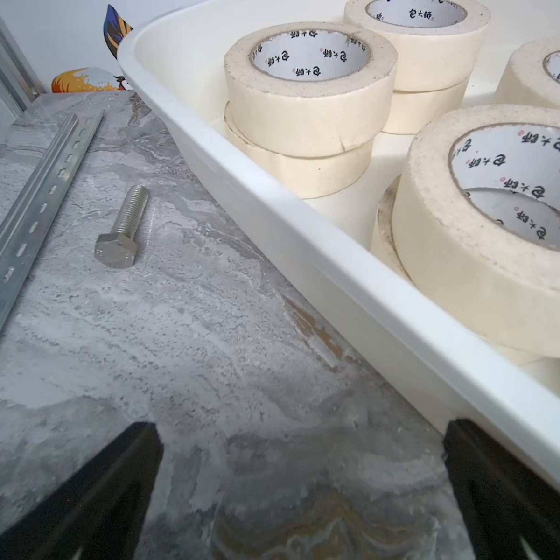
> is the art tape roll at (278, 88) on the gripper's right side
No
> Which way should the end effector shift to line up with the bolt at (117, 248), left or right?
left
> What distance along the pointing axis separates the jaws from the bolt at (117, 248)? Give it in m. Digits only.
0.11
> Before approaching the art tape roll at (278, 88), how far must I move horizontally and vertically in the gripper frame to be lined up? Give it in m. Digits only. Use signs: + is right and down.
(-0.01, -0.09)
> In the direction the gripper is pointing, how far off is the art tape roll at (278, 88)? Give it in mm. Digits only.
134
